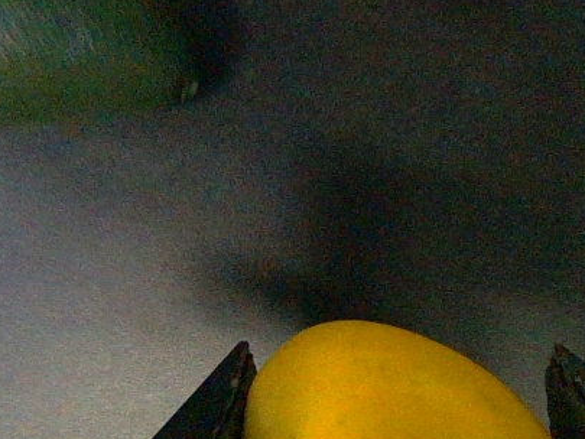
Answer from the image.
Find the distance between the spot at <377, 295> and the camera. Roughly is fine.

16 centimetres

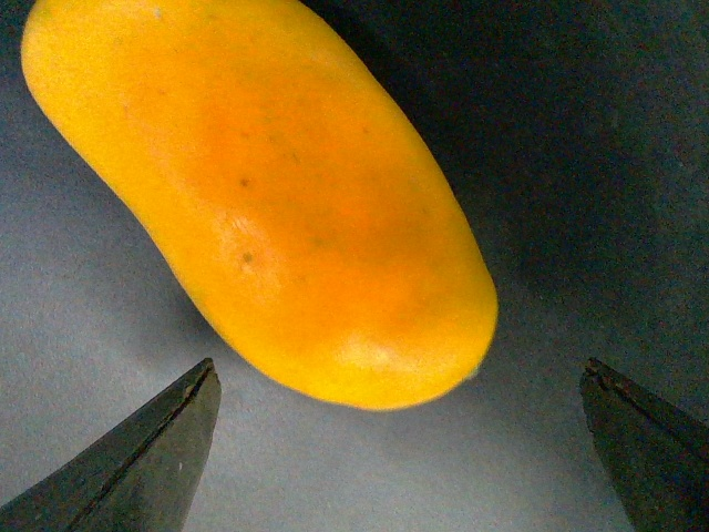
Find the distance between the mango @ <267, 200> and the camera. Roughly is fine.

8 centimetres

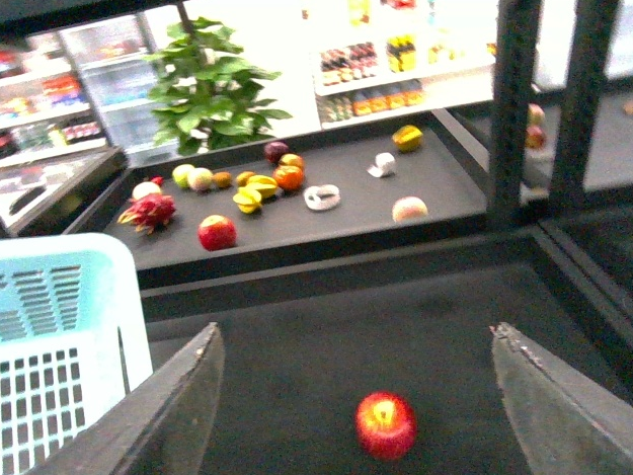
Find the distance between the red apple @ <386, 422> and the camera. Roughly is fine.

50 centimetres

